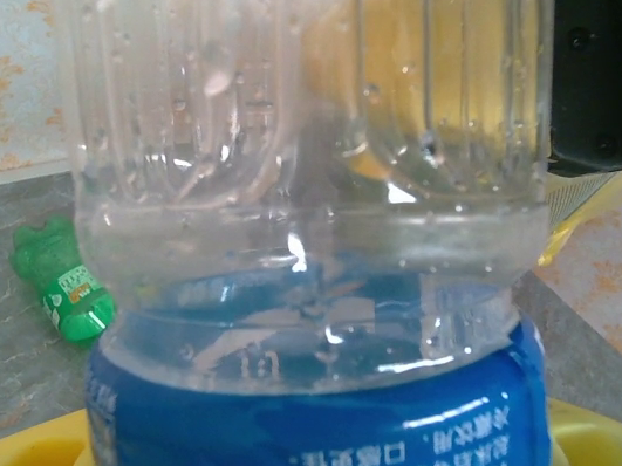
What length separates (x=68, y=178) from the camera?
1.688ft

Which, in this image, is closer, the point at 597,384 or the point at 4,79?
the point at 4,79

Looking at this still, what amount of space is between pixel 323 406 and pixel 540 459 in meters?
0.040

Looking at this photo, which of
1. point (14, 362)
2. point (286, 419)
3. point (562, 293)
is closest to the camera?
point (286, 419)

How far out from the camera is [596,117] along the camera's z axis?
10.9 cm

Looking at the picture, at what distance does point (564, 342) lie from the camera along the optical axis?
55.2cm

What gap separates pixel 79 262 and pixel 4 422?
0.416 feet

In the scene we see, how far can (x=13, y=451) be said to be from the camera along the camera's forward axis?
0.225 feet

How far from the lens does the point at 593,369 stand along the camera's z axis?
534 millimetres

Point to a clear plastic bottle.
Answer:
[305,193]

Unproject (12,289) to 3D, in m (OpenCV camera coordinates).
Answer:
(-0.263, 0.050, 0.408)

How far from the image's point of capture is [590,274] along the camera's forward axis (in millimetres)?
635

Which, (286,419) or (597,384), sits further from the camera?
(597,384)

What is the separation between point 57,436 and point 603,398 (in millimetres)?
593

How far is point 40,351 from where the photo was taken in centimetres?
37.7

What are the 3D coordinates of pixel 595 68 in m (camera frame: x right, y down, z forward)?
(0.069, -0.040, 0.110)

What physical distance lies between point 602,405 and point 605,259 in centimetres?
21.0

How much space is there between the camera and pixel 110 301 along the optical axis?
367mm
